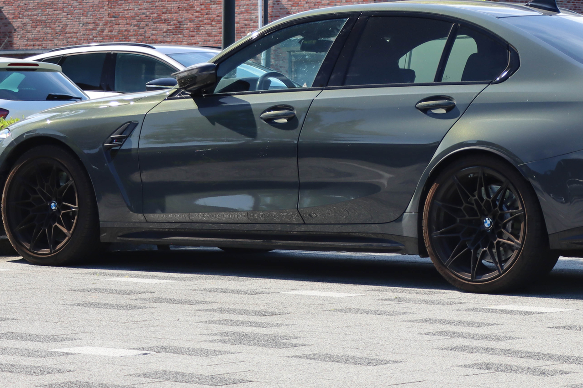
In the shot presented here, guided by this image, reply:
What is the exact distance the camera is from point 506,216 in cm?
778

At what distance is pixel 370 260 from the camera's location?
1034 centimetres

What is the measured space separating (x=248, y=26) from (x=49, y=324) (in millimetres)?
30197

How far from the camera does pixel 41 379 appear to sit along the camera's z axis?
5.46 meters

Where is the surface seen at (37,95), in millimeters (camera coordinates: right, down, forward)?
(-2446, -960, 14352)

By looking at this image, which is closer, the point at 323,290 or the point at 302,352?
the point at 302,352

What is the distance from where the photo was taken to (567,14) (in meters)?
8.64

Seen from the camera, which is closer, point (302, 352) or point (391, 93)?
point (302, 352)

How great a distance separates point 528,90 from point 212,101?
6.99 feet

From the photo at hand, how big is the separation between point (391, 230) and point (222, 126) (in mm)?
1341

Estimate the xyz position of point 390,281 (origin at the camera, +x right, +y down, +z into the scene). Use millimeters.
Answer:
(596, 533, 8894)

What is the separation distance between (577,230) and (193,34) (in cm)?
3034

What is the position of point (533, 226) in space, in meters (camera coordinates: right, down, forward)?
(1.26, 0.17, 7.59)

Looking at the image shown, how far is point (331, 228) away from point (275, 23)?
1.37 m

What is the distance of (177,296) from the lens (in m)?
8.15

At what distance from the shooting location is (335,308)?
7.55 m

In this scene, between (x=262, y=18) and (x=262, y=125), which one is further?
(x=262, y=18)

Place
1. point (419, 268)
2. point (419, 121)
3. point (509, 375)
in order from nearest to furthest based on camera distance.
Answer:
point (509, 375), point (419, 121), point (419, 268)

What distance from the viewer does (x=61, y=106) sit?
389 inches

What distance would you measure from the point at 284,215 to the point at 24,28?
33.0 metres

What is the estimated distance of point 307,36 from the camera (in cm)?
879

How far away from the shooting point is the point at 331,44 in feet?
28.4

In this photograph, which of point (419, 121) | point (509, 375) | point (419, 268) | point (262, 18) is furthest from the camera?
point (262, 18)
